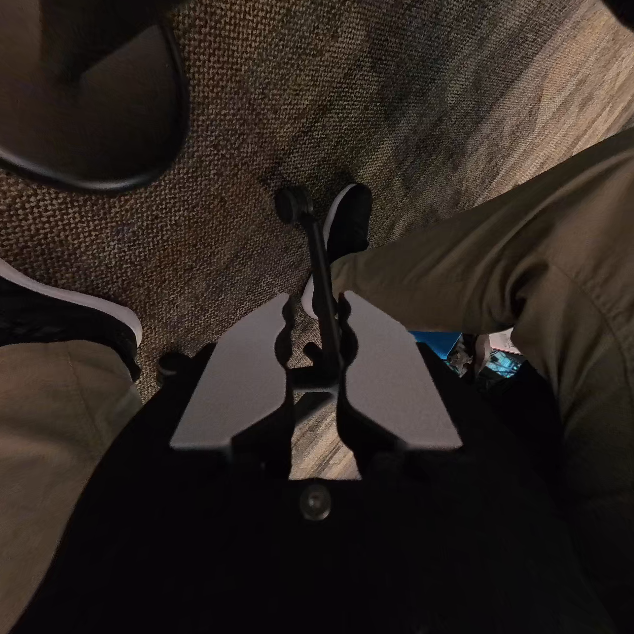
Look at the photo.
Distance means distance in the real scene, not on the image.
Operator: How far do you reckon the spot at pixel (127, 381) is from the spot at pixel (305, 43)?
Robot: roughly 53.9 centimetres
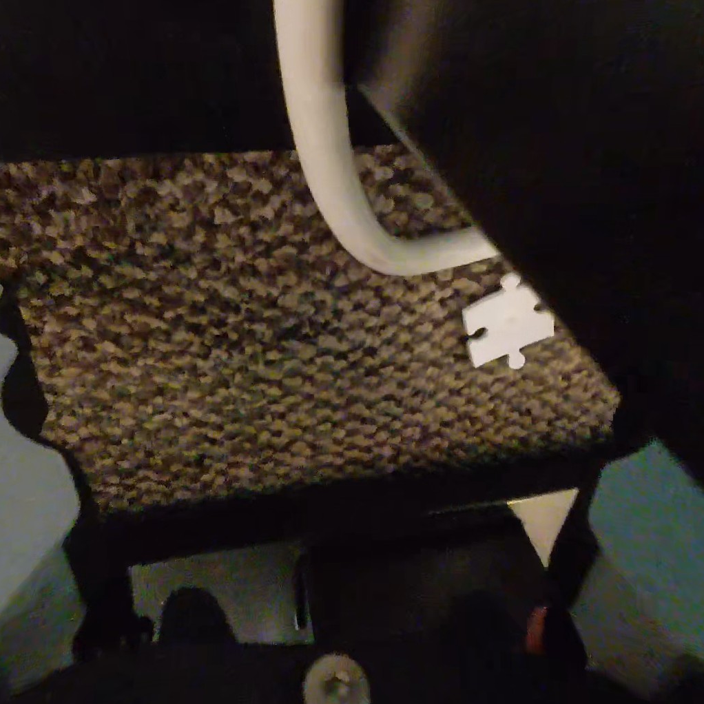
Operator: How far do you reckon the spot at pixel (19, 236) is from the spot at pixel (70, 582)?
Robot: roughly 9.8 centimetres
